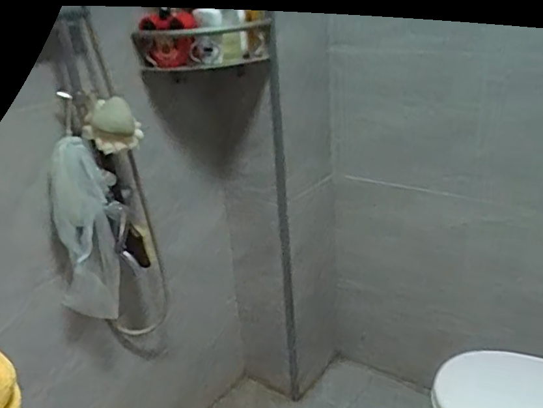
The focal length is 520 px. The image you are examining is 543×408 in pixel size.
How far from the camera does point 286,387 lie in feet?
5.706

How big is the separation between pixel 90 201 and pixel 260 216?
0.580 metres

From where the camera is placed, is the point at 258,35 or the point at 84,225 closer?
the point at 84,225

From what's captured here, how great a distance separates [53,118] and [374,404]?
48.14 inches

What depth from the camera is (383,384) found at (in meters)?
1.627

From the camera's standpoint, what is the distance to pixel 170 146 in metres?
1.494

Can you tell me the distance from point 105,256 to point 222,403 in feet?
2.601

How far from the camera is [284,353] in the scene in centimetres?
171.1

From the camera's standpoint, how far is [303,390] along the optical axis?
1.718 meters

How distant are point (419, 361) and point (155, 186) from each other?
105.7 cm

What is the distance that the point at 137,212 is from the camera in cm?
126.7

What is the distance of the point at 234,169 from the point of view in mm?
1574

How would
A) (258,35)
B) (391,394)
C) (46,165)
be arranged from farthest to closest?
(391,394) → (258,35) → (46,165)

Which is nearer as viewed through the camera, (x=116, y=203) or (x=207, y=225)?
(x=116, y=203)

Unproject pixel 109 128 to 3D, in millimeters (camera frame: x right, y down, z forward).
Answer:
(-364, -171, 1166)

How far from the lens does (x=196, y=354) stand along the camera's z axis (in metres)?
1.527

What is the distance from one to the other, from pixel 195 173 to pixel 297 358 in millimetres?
690

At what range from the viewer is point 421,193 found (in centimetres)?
156.1

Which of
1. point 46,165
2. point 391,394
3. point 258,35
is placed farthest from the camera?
point 391,394

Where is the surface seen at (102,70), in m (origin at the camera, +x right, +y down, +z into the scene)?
(-0.381, -0.302, 1.169)

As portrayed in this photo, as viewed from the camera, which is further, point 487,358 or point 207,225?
point 207,225

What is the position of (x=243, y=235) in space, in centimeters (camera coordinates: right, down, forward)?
(-8.7, 10.0, 163.9)

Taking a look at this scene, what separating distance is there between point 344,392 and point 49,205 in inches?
41.58
